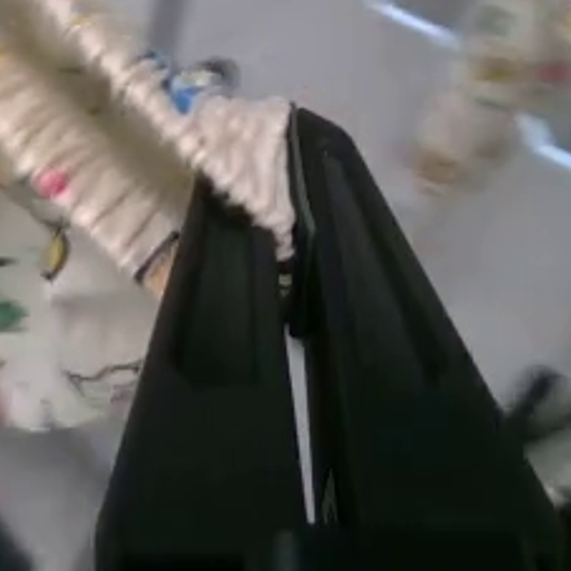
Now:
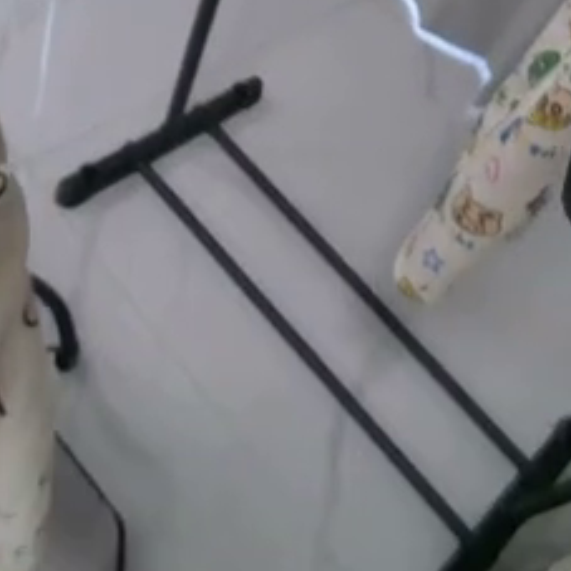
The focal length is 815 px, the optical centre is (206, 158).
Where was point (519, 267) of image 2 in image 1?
[488, 231]
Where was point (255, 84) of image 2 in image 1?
[228, 64]
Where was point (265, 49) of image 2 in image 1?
[236, 33]
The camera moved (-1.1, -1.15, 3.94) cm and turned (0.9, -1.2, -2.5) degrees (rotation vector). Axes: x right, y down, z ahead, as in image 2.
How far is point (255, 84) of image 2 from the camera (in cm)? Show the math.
Same point in image 1: (228, 64)
Lens distortion: small
Corrected for the turn = (228, 64) rotated by (-0.9, 1.2, 2.5) degrees = (249, 78)
Disparity in x = 249 − 255 = -6 px, too small to triangulate
Estimated depth ≈ 133.7 cm
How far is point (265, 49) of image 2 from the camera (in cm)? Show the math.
Same point in image 1: (236, 33)
Lens distortion: small
Corrected for the turn = (236, 33) rotated by (-0.9, 1.2, 2.5) degrees = (258, 48)
Disparity in x = 258 − 265 = -7 px, too small to triangulate
Estimated depth ≈ 143.1 cm
